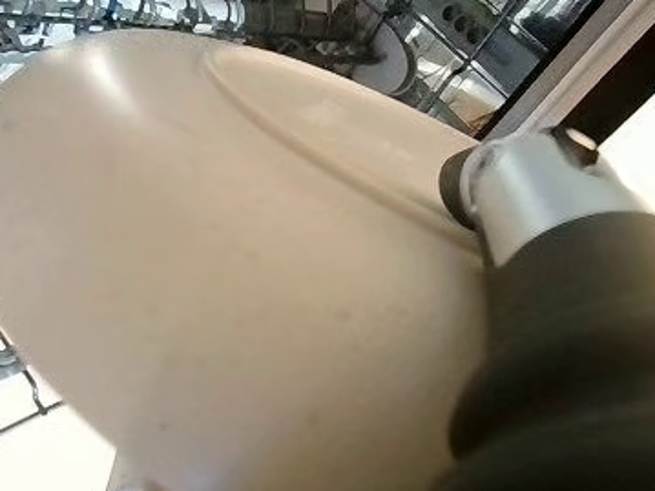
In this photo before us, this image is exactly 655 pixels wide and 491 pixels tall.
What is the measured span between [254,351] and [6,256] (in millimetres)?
44

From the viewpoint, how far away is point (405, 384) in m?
0.076

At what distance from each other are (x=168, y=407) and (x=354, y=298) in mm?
31

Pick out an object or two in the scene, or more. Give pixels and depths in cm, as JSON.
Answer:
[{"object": "plate", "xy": [212, 292], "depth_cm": 8.3}]

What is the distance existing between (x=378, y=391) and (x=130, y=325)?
0.038m

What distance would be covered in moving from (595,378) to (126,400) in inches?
2.37

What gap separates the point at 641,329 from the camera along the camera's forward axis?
0.055m

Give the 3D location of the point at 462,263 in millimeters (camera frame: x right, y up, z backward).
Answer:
(21, -3, -88)

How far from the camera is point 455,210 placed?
9.6cm

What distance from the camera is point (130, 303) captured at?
83 mm

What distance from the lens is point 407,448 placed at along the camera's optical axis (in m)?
0.073

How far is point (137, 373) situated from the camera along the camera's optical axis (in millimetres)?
79

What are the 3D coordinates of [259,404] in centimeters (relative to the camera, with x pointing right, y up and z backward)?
(-1.0, -2.2, -7.6)

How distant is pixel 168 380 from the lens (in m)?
0.078

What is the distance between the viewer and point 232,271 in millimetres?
85
